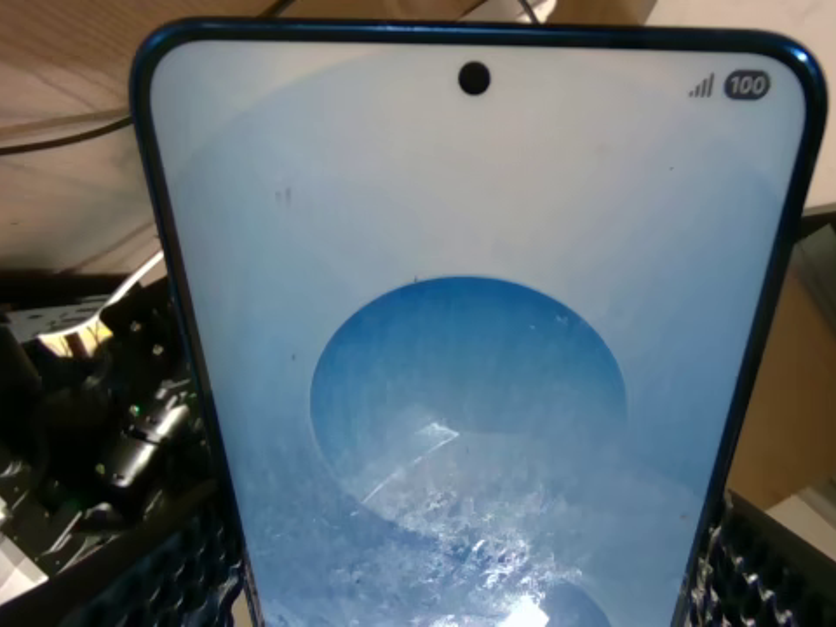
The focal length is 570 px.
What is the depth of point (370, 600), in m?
0.093
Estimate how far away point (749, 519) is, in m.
0.079
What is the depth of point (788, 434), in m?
0.870
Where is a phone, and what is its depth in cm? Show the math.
Location: (479, 208)
Edges: (181, 321), (764, 331)
Size in pixels = sqrt((764 - 181)**2 + (331 - 321)**2) = 583 px
Real size ~ 7.6 cm
Distance = focal length * real size / size in pixels = 570 * 7.6 / 583 = 7.4 cm
